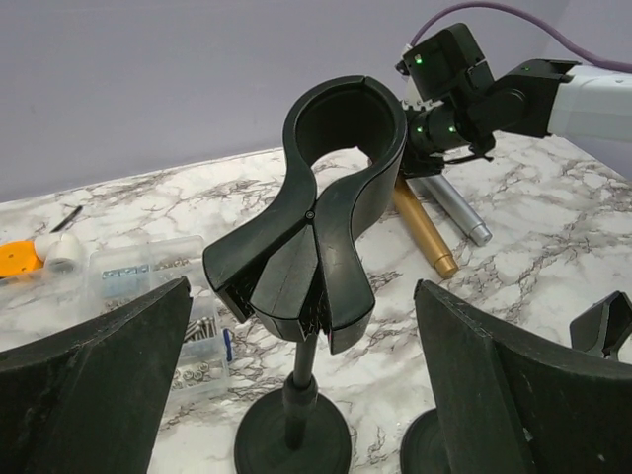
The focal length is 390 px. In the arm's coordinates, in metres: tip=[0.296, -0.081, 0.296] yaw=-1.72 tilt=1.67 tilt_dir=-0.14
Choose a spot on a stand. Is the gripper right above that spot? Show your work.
Stand: at (292, 432)
Spot straight below the gripper: (302, 290)
Error right in the picture ≈ 0.002 m
Error up in the picture ≈ 0.023 m, after correcting for the viewing angle (in raw pixels, the point is below the landing spot)
Picture right, in the arm's axes = (cos(yaw), sin(yaw)) = (cos(-1.72), sin(-1.72)) = (-0.149, -0.989)
Picture up, in the arm's axes = (-sin(yaw), cos(yaw)) = (0.989, -0.149)
Move = error right × picture right + error up × picture up = 0.002 × (-0.149, -0.989) + 0.023 × (0.989, -0.149) = (0.022, -0.005) m
New position = tip + move = (0.296, -0.081) + (0.022, -0.005) = (0.318, -0.086) m
Distance to move = √(0.022² + (-0.005)²) = 0.023 m
Lined up (within 0.02 m)? 0.023 ≥ 0.02, so no
